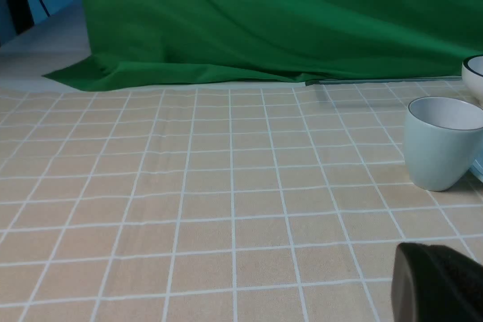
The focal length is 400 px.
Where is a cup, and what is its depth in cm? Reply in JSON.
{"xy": [443, 137], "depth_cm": 34.6}
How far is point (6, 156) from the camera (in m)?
0.431
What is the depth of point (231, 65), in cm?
62.1
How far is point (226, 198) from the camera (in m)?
0.377
